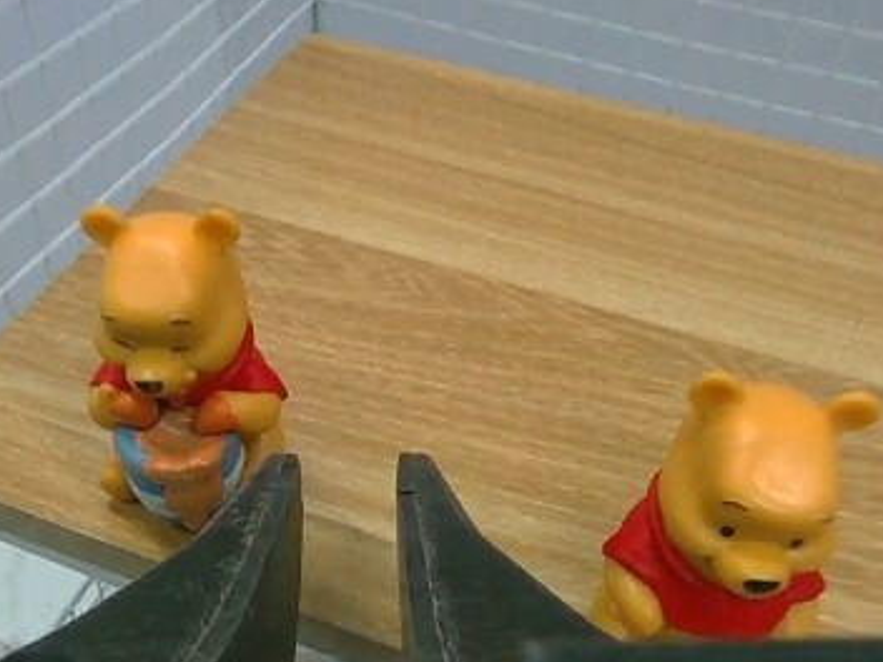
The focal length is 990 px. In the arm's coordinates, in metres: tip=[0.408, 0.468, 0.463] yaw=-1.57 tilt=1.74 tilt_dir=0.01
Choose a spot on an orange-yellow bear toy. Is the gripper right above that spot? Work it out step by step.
Orange-yellow bear toy: at (184, 389)
Going straight down, the gripper lands at: (345, 563)
Offset right in the image ~ -0.024 m
Offset up in the image ~ 0.004 m
Image right, in the arm's axes = (cos(yaw), sin(yaw)) = (cos(-1.57), sin(-1.57)) = (0.001, -1.000)
Image up, in the arm's axes = (-sin(yaw), cos(yaw)) = (1.000, 0.001)
Move = offset right * image right + offset up * image up = -0.024 * (0.001, -1.000) + 0.004 * (1.000, 0.001) = (0.004, 0.024) m
Goal = tip + move = (0.408, 0.468) + (0.004, 0.024) = (0.412, 0.492) m
Length of the move = sqrt(0.004**2 + 0.024**2) = 0.024 m
Lined up (within 0.02 m)? 0.024 >= 0.02, so no
